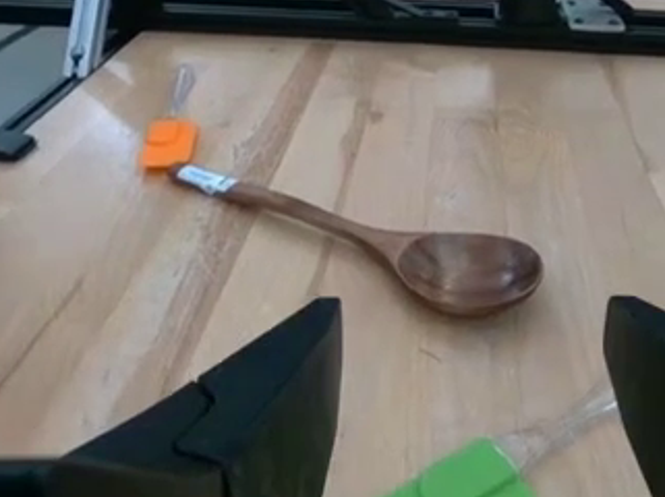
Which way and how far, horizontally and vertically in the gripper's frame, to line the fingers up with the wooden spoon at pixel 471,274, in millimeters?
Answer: right by 19 millimeters, down by 83 millimeters
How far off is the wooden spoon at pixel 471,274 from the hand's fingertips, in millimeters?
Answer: 206 millimeters
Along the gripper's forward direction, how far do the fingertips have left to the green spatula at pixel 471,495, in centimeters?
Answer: 8.4 centimeters
